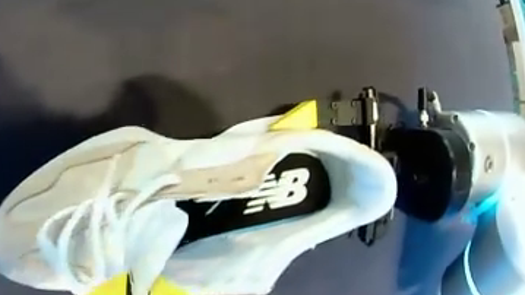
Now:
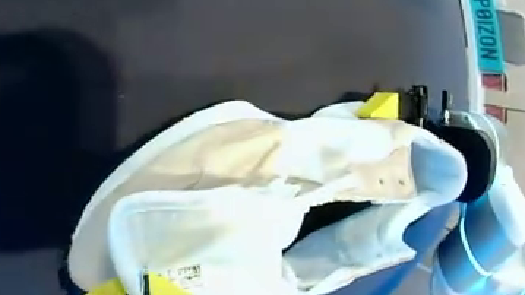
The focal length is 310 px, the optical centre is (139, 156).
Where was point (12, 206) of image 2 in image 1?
out of view
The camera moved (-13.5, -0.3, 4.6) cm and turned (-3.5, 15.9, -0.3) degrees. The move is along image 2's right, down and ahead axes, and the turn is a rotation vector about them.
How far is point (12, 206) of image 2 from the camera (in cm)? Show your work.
In image 1: out of view, so can't triangulate
Depth ≈ 15.7 cm
